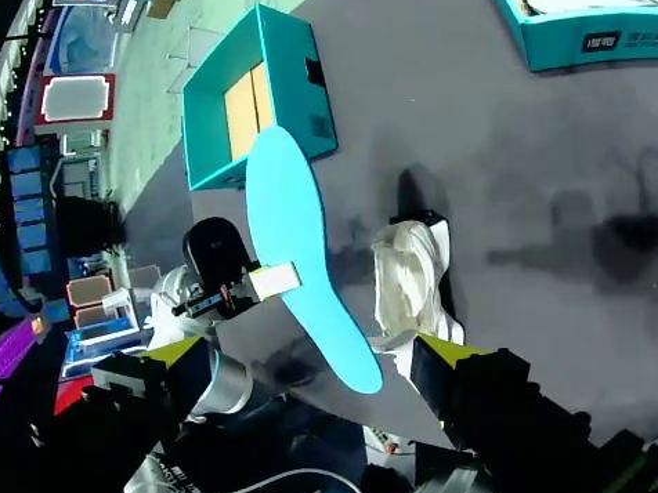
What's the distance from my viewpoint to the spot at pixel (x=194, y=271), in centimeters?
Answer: Around 29.5 cm.
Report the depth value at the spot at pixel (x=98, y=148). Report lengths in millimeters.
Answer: Roughly 5294 mm.
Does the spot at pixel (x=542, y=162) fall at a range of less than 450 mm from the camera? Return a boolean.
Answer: True
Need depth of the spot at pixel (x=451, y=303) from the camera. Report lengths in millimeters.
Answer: The camera is 423 mm from the spot at pixel (x=451, y=303).
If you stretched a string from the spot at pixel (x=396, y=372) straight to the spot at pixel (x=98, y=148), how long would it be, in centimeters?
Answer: They're about 794.7 cm apart.
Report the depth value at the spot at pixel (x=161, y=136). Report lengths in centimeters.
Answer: Its depth is about 334.7 cm.
